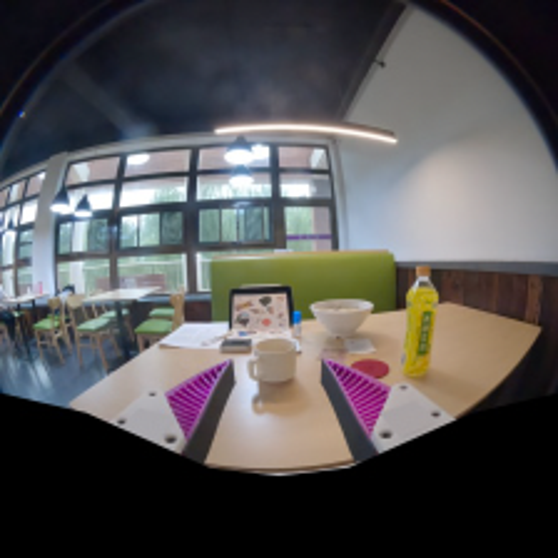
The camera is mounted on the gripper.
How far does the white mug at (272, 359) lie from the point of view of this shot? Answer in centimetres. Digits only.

39.2

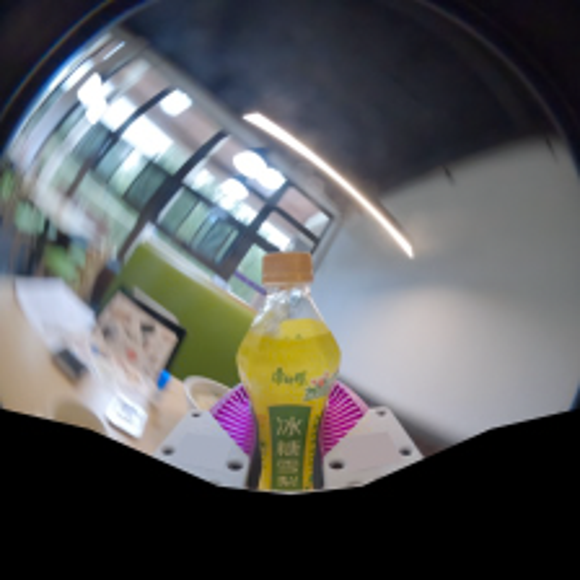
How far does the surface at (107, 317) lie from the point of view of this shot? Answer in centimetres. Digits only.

48.4

